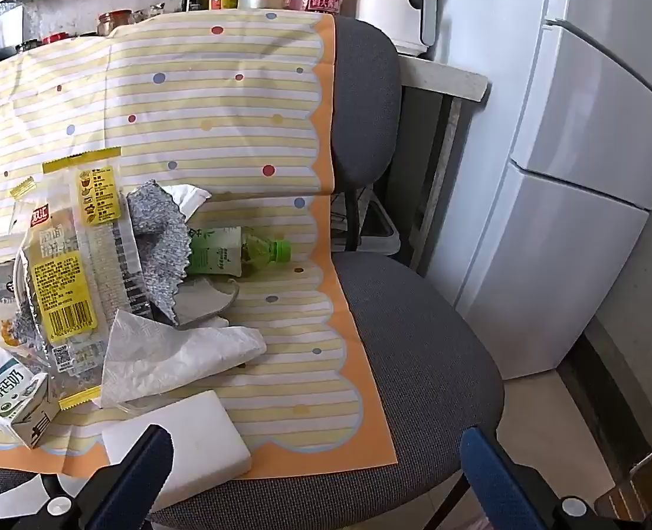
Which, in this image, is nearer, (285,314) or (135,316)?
(135,316)

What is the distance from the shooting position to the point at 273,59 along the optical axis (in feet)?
1.393

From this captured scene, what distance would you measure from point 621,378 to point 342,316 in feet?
3.131

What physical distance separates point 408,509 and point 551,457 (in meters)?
0.447

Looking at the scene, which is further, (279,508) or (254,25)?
(254,25)

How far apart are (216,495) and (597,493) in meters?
1.006

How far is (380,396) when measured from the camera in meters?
0.322

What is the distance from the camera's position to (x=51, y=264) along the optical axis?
240 millimetres

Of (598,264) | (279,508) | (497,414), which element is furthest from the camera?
(598,264)

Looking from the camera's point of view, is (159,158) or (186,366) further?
(159,158)

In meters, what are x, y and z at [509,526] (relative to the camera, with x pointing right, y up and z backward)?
(0.047, -0.062, -0.064)

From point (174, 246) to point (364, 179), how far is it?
0.306 m

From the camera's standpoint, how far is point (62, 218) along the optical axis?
0.249 meters

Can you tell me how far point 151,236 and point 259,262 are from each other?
7.28 inches

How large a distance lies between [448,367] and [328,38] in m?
0.450

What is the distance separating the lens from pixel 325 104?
462 mm

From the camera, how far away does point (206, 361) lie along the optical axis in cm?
29.7

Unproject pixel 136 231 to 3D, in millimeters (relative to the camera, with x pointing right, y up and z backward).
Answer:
(-164, 35, -288)

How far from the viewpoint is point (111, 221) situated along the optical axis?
0.892ft

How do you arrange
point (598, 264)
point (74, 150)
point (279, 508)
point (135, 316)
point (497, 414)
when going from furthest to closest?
point (598, 264)
point (74, 150)
point (497, 414)
point (135, 316)
point (279, 508)

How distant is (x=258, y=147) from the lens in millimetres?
442

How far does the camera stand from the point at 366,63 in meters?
0.459

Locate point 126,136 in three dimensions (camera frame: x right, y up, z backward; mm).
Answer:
(-245, 172, -390)
